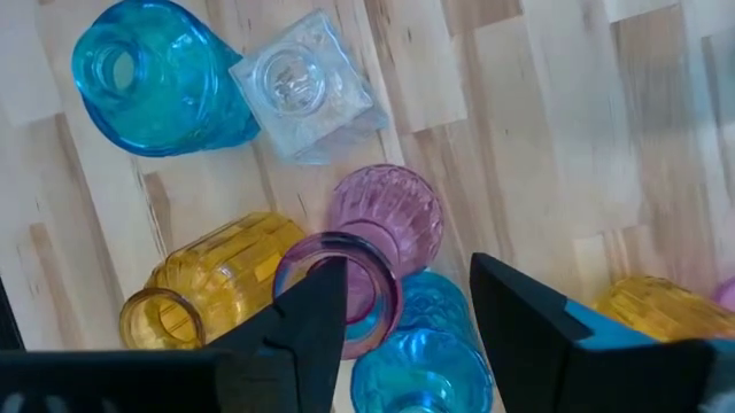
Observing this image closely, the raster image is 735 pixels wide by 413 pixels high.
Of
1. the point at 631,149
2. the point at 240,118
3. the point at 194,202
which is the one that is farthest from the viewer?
the point at 194,202

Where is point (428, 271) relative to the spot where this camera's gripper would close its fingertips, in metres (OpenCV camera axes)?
(0.025, 0.023, 0.132)

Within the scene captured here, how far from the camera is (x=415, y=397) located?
0.497ft

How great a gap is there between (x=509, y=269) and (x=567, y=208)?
0.159 m

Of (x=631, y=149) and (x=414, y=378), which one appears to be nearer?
(x=414, y=378)

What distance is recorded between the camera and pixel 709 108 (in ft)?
0.694

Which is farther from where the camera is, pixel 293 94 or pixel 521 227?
pixel 521 227

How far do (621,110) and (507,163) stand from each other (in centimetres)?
7.1

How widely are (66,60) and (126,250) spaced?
137mm

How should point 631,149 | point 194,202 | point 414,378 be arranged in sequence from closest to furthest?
1. point 414,378
2. point 631,149
3. point 194,202

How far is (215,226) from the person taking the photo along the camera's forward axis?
0.255 metres

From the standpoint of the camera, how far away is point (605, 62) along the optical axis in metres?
0.215

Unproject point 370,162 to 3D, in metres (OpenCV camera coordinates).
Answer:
(-0.002, -0.028, 0.238)

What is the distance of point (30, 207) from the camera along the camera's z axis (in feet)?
0.888

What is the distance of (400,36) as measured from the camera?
0.226 meters

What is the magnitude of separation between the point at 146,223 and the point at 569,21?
302 mm

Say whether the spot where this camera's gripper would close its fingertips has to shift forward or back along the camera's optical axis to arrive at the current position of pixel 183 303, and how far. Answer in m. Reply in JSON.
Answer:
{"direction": "forward", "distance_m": 0.034}

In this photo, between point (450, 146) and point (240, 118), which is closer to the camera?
point (240, 118)

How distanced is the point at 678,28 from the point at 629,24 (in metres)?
0.025

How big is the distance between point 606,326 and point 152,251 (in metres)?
0.281

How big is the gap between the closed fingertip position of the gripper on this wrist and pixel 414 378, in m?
0.073

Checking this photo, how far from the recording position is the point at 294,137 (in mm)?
165

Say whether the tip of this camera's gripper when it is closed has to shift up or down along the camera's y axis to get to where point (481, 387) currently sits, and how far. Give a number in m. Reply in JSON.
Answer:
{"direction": "down", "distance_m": 0.061}

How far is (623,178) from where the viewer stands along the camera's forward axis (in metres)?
0.222

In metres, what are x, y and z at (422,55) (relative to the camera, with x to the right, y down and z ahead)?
(0.029, -0.092, 0.226)

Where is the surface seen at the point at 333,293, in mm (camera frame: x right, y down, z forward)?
(-9, 19, 82)

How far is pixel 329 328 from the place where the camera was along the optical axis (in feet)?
0.257
